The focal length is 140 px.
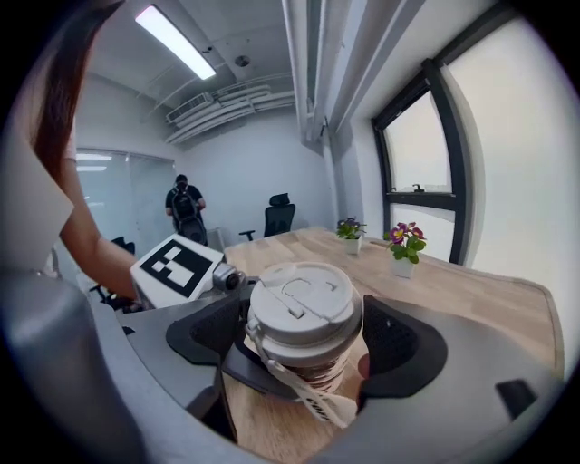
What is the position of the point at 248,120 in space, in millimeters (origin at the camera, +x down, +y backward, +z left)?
(-2197, -2232, 944)

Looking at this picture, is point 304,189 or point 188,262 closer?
point 188,262

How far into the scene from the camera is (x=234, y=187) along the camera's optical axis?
2.541 m

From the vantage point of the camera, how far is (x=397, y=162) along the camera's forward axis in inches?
42.26

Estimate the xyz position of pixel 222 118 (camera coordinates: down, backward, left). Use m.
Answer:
(-2.097, -1.946, 1.369)

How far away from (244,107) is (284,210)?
206.5 cm

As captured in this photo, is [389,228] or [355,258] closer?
[355,258]

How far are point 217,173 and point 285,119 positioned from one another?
1726 mm

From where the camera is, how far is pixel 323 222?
2.591 metres

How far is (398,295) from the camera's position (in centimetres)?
26.5

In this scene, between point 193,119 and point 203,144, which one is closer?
point 193,119

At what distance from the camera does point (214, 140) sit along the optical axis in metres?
2.343

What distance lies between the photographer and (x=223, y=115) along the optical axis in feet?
6.326

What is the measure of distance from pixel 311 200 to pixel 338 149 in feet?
3.324

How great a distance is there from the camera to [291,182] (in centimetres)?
246.7

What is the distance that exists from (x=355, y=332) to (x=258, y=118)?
3230mm

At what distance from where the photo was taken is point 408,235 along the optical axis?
11.85 inches

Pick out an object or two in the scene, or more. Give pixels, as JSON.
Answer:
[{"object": "white strap", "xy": [313, 400]}, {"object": "lid", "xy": [304, 303]}, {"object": "person", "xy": [184, 206]}]
